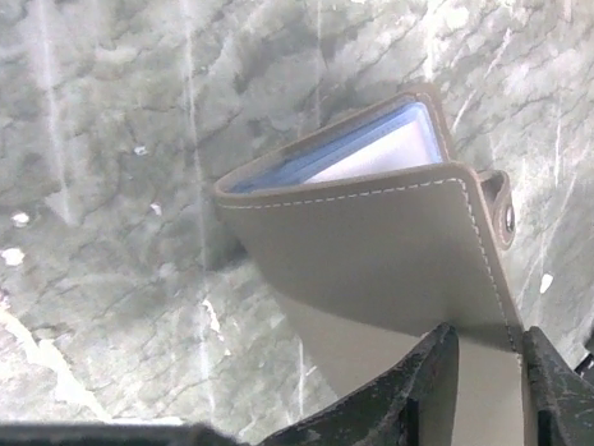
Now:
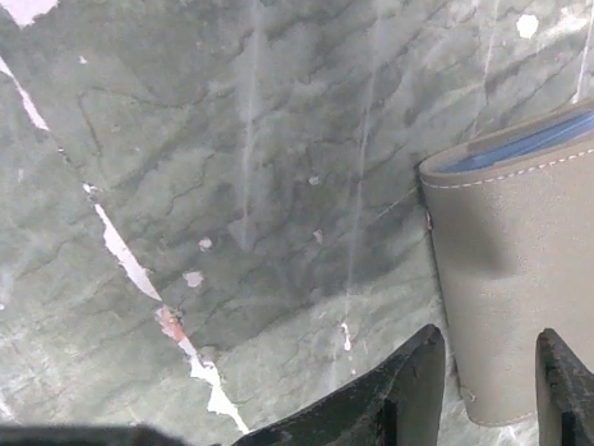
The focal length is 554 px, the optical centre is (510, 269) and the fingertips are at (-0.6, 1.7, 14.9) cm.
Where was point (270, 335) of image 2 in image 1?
[118, 315]
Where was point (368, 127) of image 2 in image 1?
[194, 94]
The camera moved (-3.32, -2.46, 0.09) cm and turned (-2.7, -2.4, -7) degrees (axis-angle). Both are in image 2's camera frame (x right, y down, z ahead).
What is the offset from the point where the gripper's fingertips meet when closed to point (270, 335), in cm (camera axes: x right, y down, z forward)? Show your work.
Same point in image 1: (118, 315)
Lens distortion: small
Without the rotation = (118, 315) rotated by (2.7, 2.4, 7) degrees = (151, 243)
Shift in x = 151 - 270 = -119 px
Pixels from centre = 151 - 510 = -359 px
Depth = (focal length × move right - pixels from centre × move ahead) / shift = (554 × (-3.32) - (-359) × 0.09) / (-119) = (-1839.28 - (-32.31)) / (-119) = -1806.97 / (-119) = 15.2 cm
Right of the camera = (x - centre x) × depth / focal length = (270 - 510) × 15.2 / 554 = -6.6 cm
Down from the camera = (y - centre y) × depth / focal length = (335 - 269) × 15.2 / 554 = 1.8 cm
From the fingertips = (right, down, depth) - fingertips = (-6.6, 1.8, 15.2) - (-0.6, 1.7, 14.9) = (-6.0, 0.1, 0.3) cm
Is that point where the fingertips would close? no
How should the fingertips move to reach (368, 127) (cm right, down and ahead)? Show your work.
Same point in image 1: (194, 94)
Lens distortion: small
Without the rotation = (194, 94) rotated by (2.7, 2.4, 7) degrees = (244, 33)
Shift in x = 244 - 368 = -124 px
Pixels from centre = 244 - 510 = -266 px
Depth = (focal length × move right - pixels from centre × move ahead) / shift = (554 × (-3.32) - (-266) × 0.09) / (-124) = (-1839.28 - (-23.94)) / (-124) = -1815.34 / (-124) = 14.6 cm
Right of the camera = (x - centre x) × depth / focal length = (368 - 510) × 14.6 / 554 = -3.7 cm
Down from the camera = (y - centre y) × depth / focal length = (127 - 269) × 14.6 / 554 = -3.7 cm
From the fingertips = (right, down, depth) - fingertips = (-3.7, -3.7, 14.6) - (-0.6, 1.7, 14.9) = (-3.1, -5.4, -0.3) cm
Is that point where the fingertips would close? no
